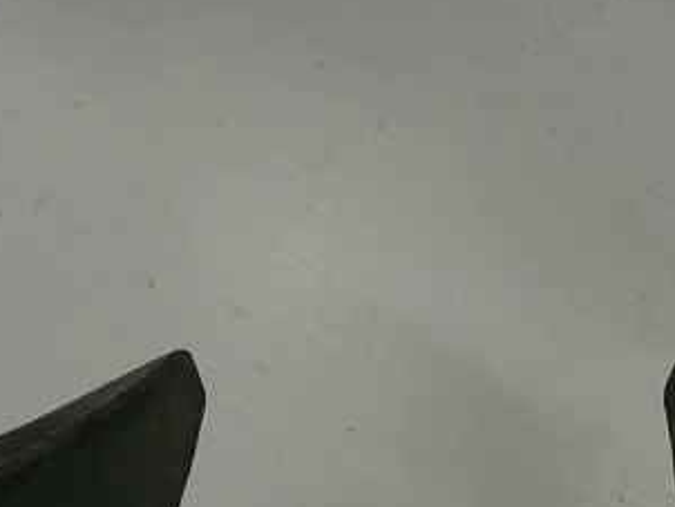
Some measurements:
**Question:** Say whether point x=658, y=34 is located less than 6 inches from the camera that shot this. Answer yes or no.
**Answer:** no

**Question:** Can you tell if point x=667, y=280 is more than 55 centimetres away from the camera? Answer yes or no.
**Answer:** no

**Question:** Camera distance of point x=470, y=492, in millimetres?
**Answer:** ~257 millimetres

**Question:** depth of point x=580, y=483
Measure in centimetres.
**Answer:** ~24.6 centimetres

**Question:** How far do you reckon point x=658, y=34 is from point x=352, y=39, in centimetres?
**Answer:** ~11.5 centimetres

